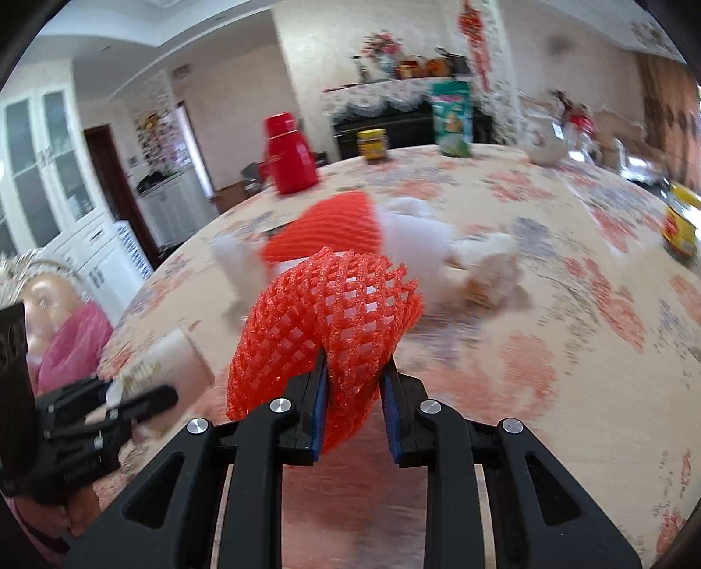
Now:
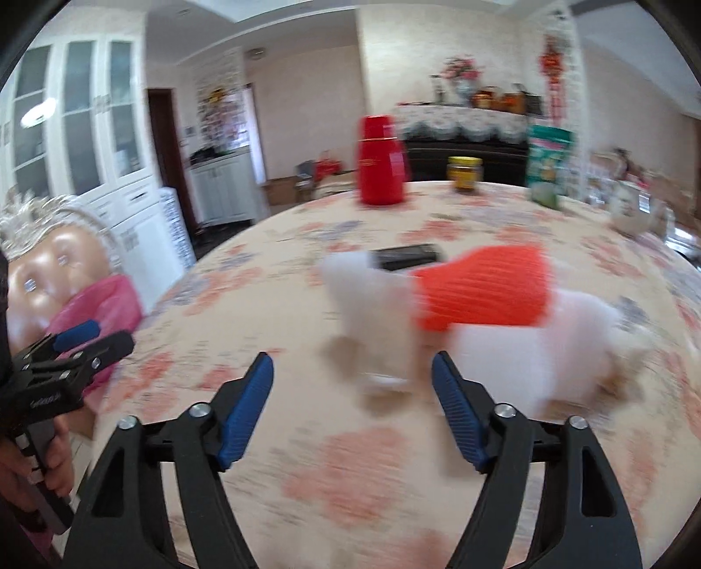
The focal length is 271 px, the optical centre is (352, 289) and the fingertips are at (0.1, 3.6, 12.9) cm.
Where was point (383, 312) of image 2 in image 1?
[243, 270]
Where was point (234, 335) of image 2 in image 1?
[171, 320]
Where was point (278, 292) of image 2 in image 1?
[203, 282]
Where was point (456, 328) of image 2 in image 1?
[278, 265]
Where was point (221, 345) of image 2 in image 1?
[163, 330]
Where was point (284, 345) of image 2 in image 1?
[201, 318]
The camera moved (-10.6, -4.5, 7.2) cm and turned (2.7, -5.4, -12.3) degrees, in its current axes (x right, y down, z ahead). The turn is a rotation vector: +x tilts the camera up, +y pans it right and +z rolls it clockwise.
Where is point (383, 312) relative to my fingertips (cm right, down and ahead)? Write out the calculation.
In image 1: (243, 270)
Lens distortion: too large to triangulate
Depth ≈ 20.3 cm
Right of the camera = (x - centre x) × depth / focal length = (383 - 352) × 20.3 / 271 = 2.3 cm
Down from the camera = (y - centre y) × depth / focal length = (312 - 289) × 20.3 / 271 = 1.7 cm
From the fingertips = (right, down, depth) - fingertips = (2.3, 1.7, 20.3) - (0.1, 3.6, 12.9) = (2.2, -1.9, 7.4) cm
If I closed now, would that point be between the fingertips? no
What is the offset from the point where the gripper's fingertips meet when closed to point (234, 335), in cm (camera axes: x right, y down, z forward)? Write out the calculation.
In image 1: (171, 320)
Lens distortion: too large to triangulate
Depth ≈ 28.6 cm
Right of the camera ≈ -13.5 cm
Down from the camera ≈ 5.2 cm
From the fingertips = (right, down, depth) - fingertips = (-13.5, 5.2, 28.6) - (0.1, 3.6, 12.9) = (-13.6, 1.6, 15.7) cm
If I closed now, would that point be between the fingertips? no
